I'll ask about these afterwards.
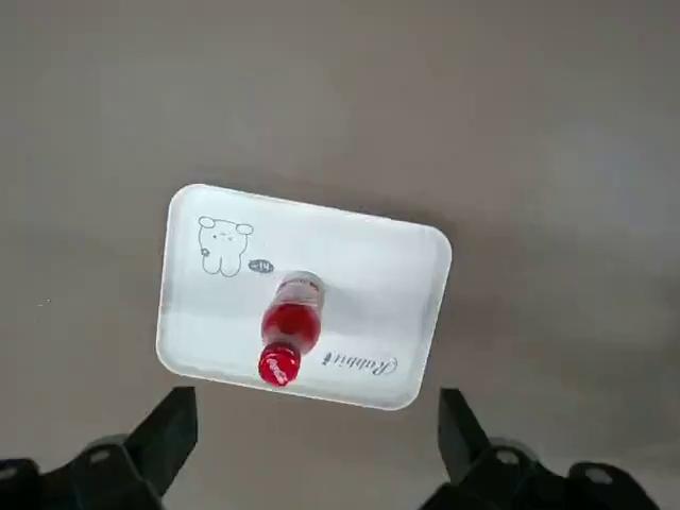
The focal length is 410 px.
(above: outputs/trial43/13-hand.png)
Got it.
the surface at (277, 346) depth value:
29.6 cm
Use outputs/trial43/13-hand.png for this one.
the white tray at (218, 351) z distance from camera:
48.1 cm
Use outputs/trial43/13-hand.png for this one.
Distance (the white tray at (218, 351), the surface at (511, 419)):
36.4 cm
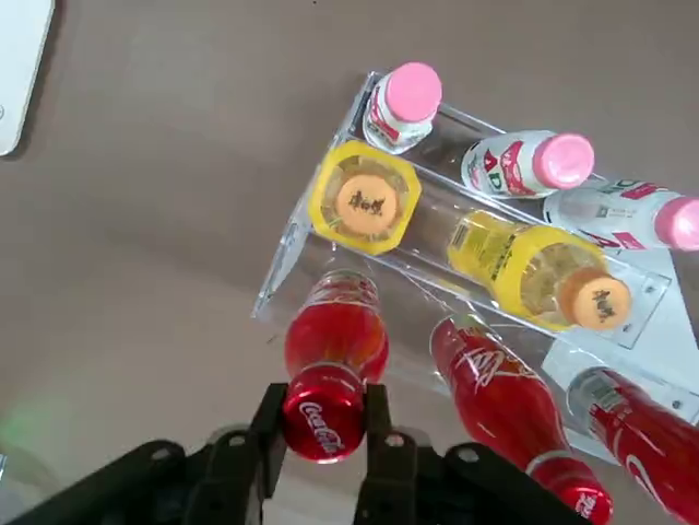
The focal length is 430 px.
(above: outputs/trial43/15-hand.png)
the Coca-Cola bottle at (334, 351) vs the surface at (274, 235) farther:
the surface at (274, 235)
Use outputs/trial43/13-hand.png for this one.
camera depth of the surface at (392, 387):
48.9 cm
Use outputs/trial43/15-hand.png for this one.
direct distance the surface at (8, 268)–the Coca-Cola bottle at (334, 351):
56.0 cm
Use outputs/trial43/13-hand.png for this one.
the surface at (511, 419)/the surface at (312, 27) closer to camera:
the surface at (312, 27)
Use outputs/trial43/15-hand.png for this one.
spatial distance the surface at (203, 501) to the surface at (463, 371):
20.6 cm
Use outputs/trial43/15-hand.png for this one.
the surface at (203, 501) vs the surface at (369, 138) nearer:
the surface at (203, 501)
